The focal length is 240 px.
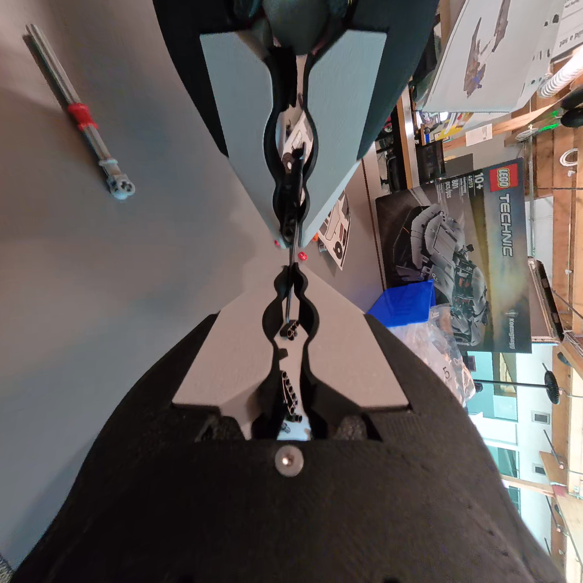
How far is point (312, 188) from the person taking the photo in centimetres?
12.2

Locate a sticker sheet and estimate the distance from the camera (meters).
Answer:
(337, 233), 0.327 meters

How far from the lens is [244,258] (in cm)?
18.5

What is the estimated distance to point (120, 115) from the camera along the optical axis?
12.0cm

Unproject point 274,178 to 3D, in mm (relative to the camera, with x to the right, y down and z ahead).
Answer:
(-8, -55, 120)

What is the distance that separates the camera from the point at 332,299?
0.103 meters

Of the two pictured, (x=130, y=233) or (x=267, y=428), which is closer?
(x=130, y=233)

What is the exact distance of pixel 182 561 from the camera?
38 mm

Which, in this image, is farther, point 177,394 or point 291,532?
point 177,394

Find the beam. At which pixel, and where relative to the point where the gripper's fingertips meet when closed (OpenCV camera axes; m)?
(291,202), offset (0.000, -0.035, -0.015)

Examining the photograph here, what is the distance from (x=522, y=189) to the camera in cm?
44.9

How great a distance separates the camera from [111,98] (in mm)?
117

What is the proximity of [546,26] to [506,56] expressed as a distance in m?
0.073

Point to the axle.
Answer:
(290, 293)

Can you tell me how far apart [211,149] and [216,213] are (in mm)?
44

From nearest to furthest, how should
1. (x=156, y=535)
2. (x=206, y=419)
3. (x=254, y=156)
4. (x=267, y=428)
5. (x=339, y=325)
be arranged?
(x=156, y=535) < (x=206, y=419) < (x=339, y=325) < (x=254, y=156) < (x=267, y=428)

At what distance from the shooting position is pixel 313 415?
0.240 metres

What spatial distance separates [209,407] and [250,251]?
144 millimetres

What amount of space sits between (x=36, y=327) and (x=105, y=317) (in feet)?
0.071

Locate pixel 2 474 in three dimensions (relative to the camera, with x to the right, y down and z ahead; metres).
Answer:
(-0.095, 0.060, 0.080)
